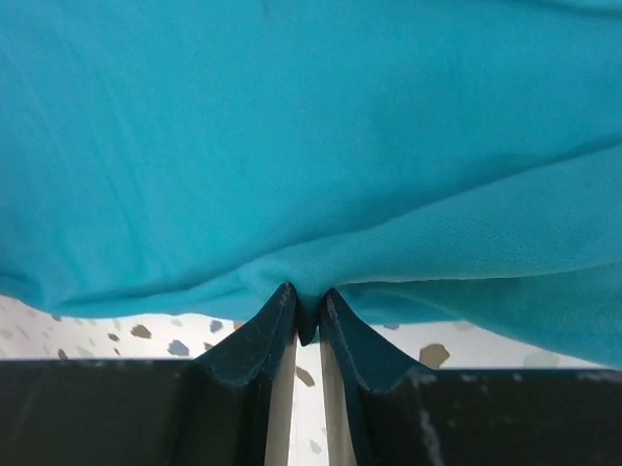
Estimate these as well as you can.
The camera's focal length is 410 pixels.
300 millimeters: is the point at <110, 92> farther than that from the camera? nope
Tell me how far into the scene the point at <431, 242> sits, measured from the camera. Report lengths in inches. 6.0 inches
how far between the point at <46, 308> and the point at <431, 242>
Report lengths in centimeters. 28.0 centimeters
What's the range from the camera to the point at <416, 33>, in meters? 0.150 meters
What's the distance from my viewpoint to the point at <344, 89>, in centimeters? 16.7 centimeters
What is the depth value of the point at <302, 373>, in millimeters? 228 millimeters
